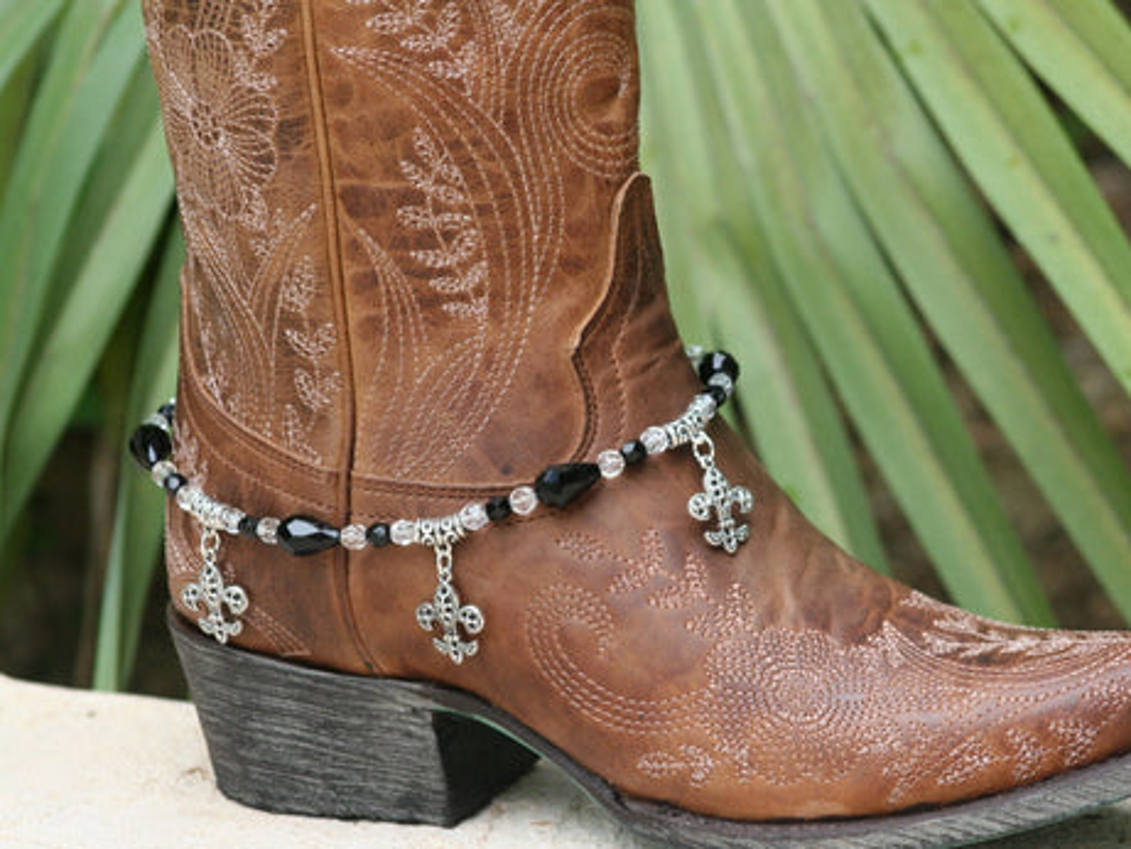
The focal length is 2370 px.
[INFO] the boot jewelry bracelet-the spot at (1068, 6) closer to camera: the boot jewelry bracelet
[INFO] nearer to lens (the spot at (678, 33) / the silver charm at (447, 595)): the silver charm at (447, 595)
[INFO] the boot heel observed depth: 60.7cm
